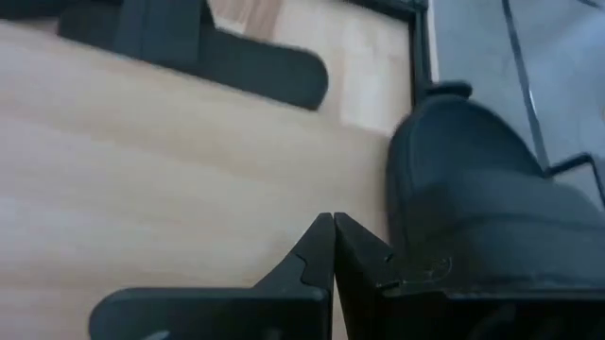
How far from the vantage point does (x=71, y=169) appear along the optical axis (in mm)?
128

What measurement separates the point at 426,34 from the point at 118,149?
44.6 centimetres

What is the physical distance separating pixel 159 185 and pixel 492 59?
237.0 centimetres

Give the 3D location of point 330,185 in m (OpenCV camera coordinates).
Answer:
(0.014, 0.007, 0.159)

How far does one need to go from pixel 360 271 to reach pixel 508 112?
7.083 feet

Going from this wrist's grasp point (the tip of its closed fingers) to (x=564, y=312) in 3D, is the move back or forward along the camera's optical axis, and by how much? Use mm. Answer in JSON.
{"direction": "back", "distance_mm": 73}

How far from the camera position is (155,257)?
0.125 meters

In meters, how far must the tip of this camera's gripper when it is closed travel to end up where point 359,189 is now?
0.058

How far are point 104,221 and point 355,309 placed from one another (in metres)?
0.106

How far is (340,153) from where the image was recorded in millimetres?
168

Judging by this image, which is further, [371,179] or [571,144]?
[571,144]

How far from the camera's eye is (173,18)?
0.274 m

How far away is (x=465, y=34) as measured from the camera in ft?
6.558

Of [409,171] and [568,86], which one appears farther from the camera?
[568,86]

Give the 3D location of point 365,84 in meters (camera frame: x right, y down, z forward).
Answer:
(0.081, -0.113, 0.398)

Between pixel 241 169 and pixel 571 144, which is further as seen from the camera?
pixel 571 144

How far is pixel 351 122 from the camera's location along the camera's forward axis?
367 millimetres

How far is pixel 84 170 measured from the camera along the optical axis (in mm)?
129

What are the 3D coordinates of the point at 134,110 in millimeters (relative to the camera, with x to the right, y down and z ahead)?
(-80, -30, 145)

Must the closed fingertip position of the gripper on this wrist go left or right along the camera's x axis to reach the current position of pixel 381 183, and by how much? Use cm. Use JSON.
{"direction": "right", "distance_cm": 3.2}

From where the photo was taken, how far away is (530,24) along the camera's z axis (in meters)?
2.277

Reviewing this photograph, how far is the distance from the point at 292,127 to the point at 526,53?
262.1cm

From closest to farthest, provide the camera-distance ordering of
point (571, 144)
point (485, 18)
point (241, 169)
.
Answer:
1. point (241, 169)
2. point (571, 144)
3. point (485, 18)

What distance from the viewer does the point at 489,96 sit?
1.824 m

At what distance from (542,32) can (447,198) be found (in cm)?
295.3

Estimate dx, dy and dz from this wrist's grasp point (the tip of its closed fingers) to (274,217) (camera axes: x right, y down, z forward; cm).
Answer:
(-2.3, 0.3, 3.5)

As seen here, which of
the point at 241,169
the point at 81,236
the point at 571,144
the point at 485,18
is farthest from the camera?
the point at 485,18
